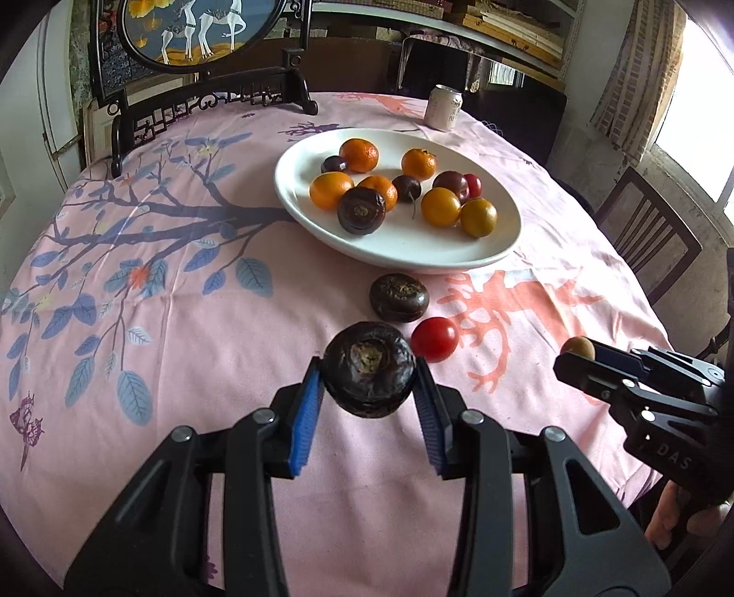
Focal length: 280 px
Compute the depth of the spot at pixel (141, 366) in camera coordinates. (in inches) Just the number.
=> 5.6
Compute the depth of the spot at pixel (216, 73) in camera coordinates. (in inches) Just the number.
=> 30.8
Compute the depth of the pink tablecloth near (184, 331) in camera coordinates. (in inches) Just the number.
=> 6.5
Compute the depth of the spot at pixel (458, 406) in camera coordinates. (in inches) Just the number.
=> 3.4
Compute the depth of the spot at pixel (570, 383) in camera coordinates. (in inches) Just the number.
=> 4.8
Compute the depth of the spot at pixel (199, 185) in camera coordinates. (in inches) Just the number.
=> 10.7
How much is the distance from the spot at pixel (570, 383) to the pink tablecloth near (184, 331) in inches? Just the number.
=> 9.7
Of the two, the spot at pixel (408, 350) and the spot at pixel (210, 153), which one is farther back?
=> spot at pixel (210, 153)
